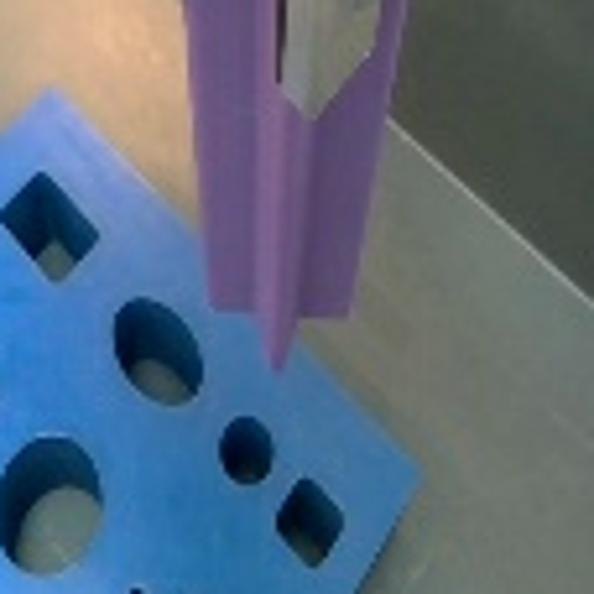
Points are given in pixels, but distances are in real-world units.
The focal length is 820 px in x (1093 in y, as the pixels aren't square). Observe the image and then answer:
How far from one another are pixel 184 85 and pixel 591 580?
0.279m

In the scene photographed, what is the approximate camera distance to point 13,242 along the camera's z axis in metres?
0.365

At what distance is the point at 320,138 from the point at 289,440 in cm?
19.5

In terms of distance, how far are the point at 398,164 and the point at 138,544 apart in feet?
0.735

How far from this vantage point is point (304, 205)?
0.177 metres

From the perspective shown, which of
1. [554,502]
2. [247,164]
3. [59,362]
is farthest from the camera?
[554,502]

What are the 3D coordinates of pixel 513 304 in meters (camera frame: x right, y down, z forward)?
(0.111, 0.002, 0.440)

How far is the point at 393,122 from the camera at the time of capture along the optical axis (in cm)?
47.3

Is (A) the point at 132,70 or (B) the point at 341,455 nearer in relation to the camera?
(B) the point at 341,455

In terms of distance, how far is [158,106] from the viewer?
0.457 m

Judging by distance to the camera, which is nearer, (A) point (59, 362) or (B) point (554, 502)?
(A) point (59, 362)

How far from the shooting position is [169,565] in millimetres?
324

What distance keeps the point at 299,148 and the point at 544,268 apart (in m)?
0.316

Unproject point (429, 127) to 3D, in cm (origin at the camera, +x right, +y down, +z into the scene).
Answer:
(7.3, -7.1, 45.5)

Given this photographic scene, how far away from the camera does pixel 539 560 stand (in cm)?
39.5

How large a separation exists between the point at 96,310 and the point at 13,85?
6.01 inches

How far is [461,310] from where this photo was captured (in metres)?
0.436

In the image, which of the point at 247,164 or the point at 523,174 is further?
the point at 523,174

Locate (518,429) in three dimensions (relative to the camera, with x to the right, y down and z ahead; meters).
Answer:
(0.106, 0.047, 0.416)

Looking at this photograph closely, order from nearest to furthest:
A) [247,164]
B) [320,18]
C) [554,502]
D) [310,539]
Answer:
1. [320,18]
2. [247,164]
3. [310,539]
4. [554,502]

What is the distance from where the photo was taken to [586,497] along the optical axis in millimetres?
408

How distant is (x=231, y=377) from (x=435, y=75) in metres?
0.169

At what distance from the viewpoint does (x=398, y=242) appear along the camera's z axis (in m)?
0.446
